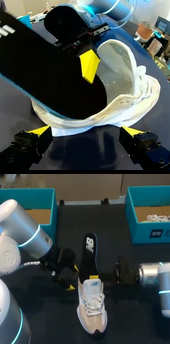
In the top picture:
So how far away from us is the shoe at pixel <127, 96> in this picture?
Roughly 11.3 cm.
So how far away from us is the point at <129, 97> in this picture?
Roughly 11.4 cm.
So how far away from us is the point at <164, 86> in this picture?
Roughly 26.6 cm.
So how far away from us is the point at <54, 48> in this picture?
Roughly 9.2 cm.
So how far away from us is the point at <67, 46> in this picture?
Roughly 16.7 cm.
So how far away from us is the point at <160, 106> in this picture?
Roughly 21.6 cm.
